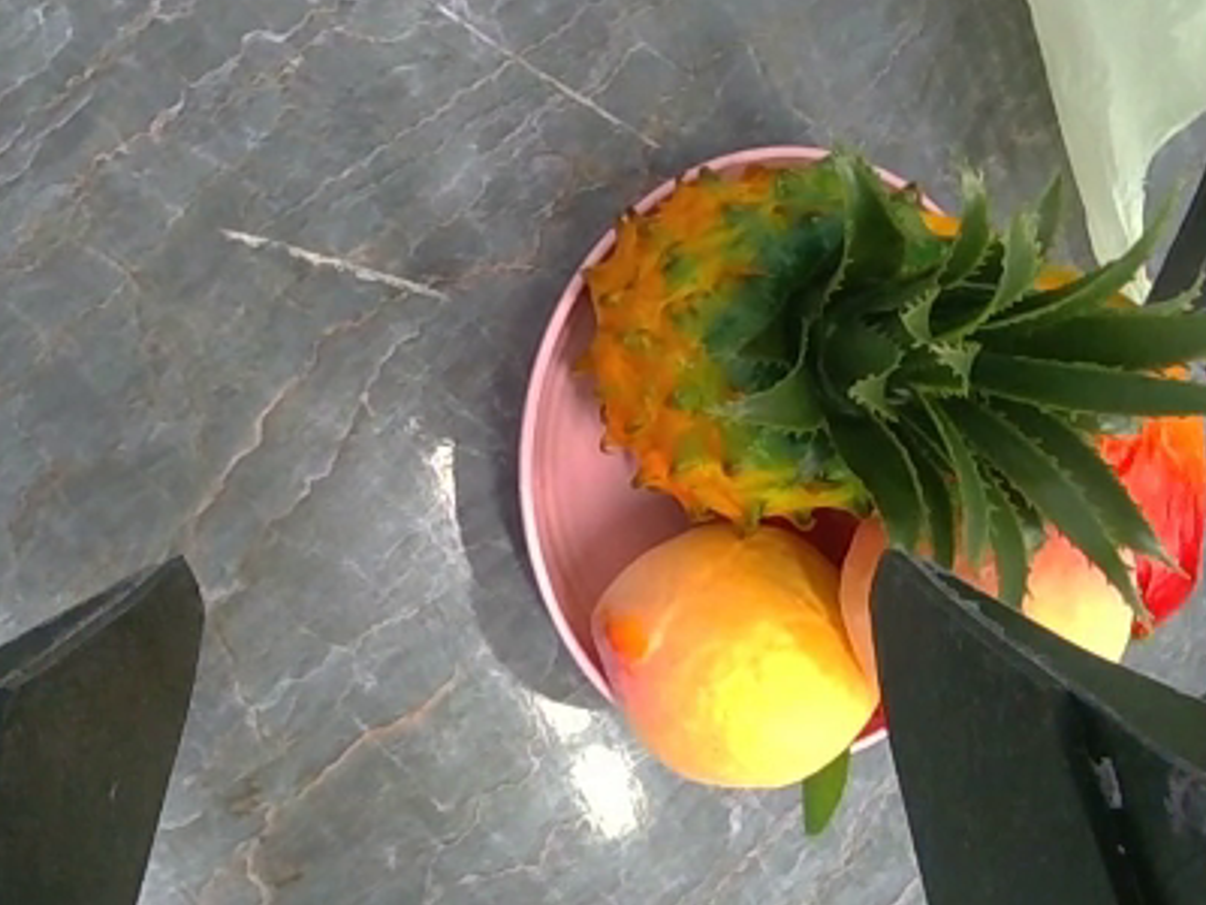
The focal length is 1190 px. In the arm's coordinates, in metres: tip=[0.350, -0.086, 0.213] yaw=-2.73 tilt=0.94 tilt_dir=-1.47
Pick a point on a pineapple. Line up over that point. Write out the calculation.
Pineapple: at (812, 345)
Going straight down, the gripper lands at: (270, 504)
Gap right in the picture ≈ 0.102 m
Gap up in the picture ≈ 0.039 m
Picture right, in the arm's axes = (cos(yaw), sin(yaw)) = (cos(-2.73), sin(-2.73)) = (-0.916, -0.400)
Picture up, in the arm's axes = (-sin(yaw), cos(yaw)) = (0.400, -0.916)
Move = gap right × picture right + gap up × picture up = 0.102 × (-0.916, -0.400) + 0.039 × (0.400, -0.916) = (-0.078, -0.077) m
Goal = tip + move = (0.350, -0.086) + (-0.078, -0.077) = (0.272, -0.163) m
Length of the move = √((-0.078)² + (-0.077)²) = 0.110 m
Already lined up (within 0.02 m)? 0.110 ≥ 0.02, so no
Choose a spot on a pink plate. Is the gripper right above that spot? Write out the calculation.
Pink plate: at (592, 523)
Going straight down, the gripper lands at: (270, 504)
Gap right in the picture ≈ 0.095 m
Gap up in the picture ≈ -0.008 m
Picture right, in the arm's axes = (cos(yaw), sin(yaw)) = (cos(-2.73), sin(-2.73)) = (-0.916, -0.400)
Picture up, in the arm's axes = (-sin(yaw), cos(yaw)) = (0.400, -0.916)
Move = gap right × picture right + gap up × picture up = 0.095 × (-0.916, -0.400) + (-0.008) × (0.400, -0.916) = (-0.090, -0.031) m
Goal = tip + move = (0.350, -0.086) + (-0.090, -0.031) = (0.260, -0.117) m
Length of the move = √((-0.090)² + (-0.031)²) = 0.095 m
Lined up (within 0.02 m)? 0.095 ≥ 0.02, so no
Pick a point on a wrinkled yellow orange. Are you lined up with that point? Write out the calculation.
Wrinkled yellow orange: at (1074, 601)
Going straight down, the gripper lands at: (270, 504)
Gap right in the picture ≈ 0.165 m
Gap up in the picture ≈ -0.021 m
Picture right, in the arm's axes = (cos(yaw), sin(yaw)) = (cos(-2.73), sin(-2.73)) = (-0.916, -0.400)
Picture up, in the arm's axes = (-sin(yaw), cos(yaw)) = (0.400, -0.916)
Move = gap right × picture right + gap up × picture up = 0.165 × (-0.916, -0.400) + (-0.021) × (0.400, -0.916) = (-0.160, -0.047) m
Goal = tip + move = (0.350, -0.086) + (-0.160, -0.047) = (0.190, -0.133) m
Length of the move = √((-0.160)² + (-0.047)²) = 0.167 m
Lined up (within 0.02 m)? 0.167 ≥ 0.02, so no
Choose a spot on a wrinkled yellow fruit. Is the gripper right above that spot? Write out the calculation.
Wrinkled yellow fruit: at (740, 683)
Going straight down, the gripper lands at: (270, 504)
Gap right in the picture ≈ 0.111 m
Gap up in the picture ≈ -0.046 m
Picture right, in the arm's axes = (cos(yaw), sin(yaw)) = (cos(-2.73), sin(-2.73)) = (-0.916, -0.400)
Picture up, in the arm's axes = (-sin(yaw), cos(yaw)) = (0.400, -0.916)
Move = gap right × picture right + gap up × picture up = 0.111 × (-0.916, -0.400) + (-0.046) × (0.400, -0.916) = (-0.120, -0.002) m
Goal = tip + move = (0.350, -0.086) + (-0.120, -0.002) = (0.230, -0.088) m
Length of the move = √((-0.120)² + (-0.002)²) = 0.120 m
Lined up (within 0.02 m)? 0.120 ≥ 0.02, so no
